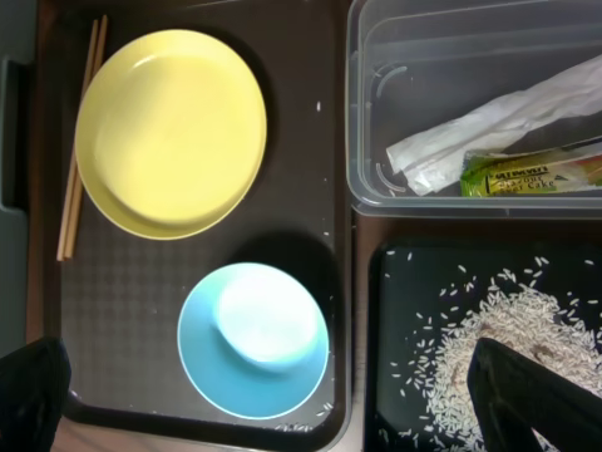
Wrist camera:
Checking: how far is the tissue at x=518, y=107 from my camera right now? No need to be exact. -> 30 cm
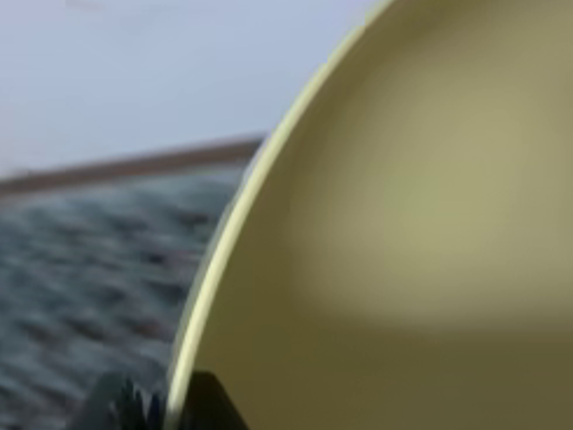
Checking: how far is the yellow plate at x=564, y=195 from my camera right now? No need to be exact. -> 16 cm
